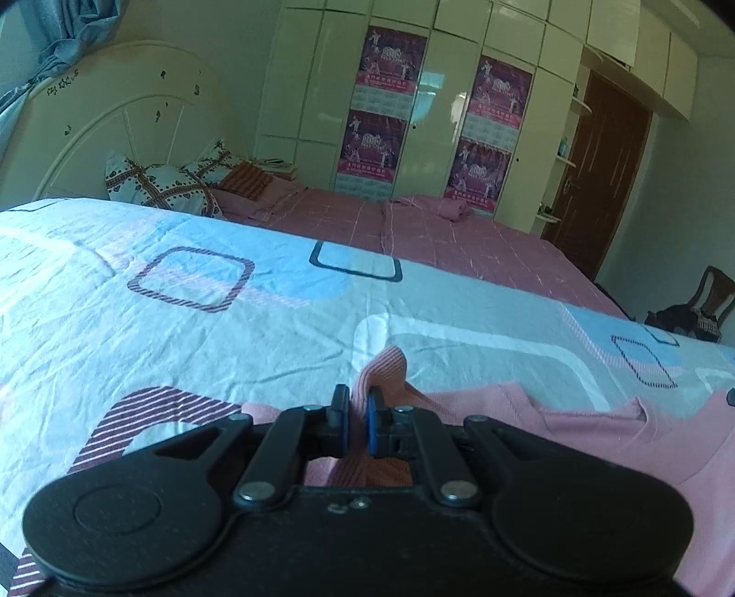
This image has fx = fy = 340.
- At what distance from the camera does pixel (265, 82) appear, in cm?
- 183 centimetres
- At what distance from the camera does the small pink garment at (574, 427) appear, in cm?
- 22 centimetres
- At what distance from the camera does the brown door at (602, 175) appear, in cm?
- 237 centimetres
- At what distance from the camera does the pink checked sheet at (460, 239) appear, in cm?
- 133 centimetres
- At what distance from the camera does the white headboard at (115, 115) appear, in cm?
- 70 centimetres
